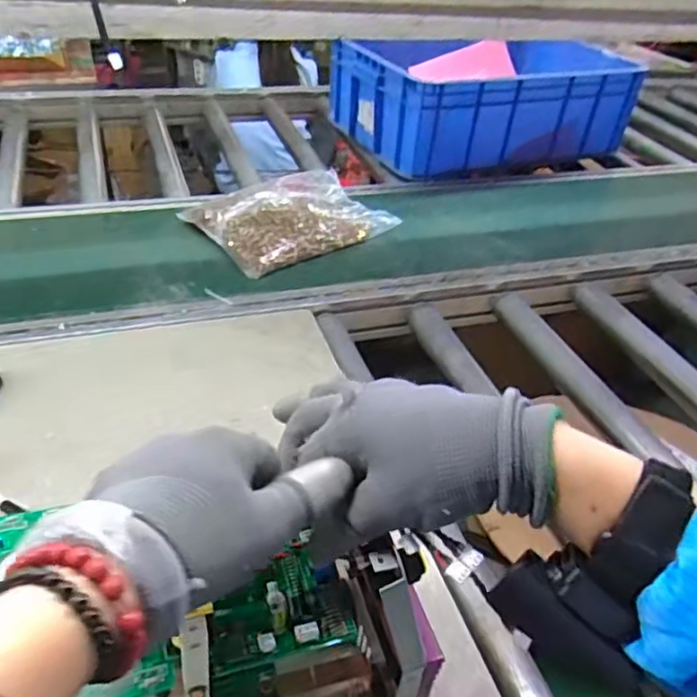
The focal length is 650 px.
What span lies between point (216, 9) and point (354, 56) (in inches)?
27.81

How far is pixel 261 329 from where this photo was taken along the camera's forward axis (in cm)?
86.8

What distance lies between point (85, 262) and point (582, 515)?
0.842 meters

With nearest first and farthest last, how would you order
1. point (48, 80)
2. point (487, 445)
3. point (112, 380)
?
point (487, 445) → point (112, 380) → point (48, 80)

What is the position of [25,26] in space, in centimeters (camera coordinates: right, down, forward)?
(-31.9, -31.8, 63.9)

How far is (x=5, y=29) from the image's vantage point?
63.8cm

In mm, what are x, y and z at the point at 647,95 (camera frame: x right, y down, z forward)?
(894, -757, 1939)

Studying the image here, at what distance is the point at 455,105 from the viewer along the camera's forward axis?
4.026 feet

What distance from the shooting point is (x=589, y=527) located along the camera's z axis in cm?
28.8

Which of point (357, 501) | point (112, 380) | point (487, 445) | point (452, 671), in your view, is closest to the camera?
point (487, 445)

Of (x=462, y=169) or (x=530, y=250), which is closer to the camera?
(x=530, y=250)

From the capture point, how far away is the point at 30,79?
157.2cm

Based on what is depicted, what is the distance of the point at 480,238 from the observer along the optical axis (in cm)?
109.4

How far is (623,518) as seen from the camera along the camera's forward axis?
281 millimetres

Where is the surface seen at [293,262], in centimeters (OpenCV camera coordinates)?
(-8.4, -13.1, 98.7)

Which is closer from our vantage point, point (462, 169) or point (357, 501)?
point (357, 501)

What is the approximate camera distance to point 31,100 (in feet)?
5.131

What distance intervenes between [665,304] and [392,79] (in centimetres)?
65.7

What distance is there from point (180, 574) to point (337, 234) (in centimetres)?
84.2

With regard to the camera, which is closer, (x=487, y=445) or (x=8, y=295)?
(x=487, y=445)

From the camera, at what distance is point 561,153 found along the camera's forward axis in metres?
1.448

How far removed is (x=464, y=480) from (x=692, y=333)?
2.953 ft

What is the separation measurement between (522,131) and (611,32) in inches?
16.39
